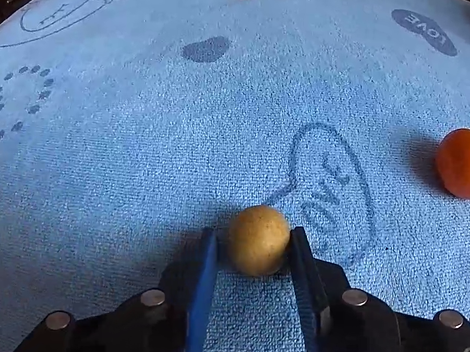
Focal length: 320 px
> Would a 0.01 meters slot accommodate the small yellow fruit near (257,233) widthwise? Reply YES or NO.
NO
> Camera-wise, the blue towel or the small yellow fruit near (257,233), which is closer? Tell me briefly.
the small yellow fruit
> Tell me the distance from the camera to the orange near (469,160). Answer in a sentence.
The camera is 0.130 meters from the orange near (469,160).
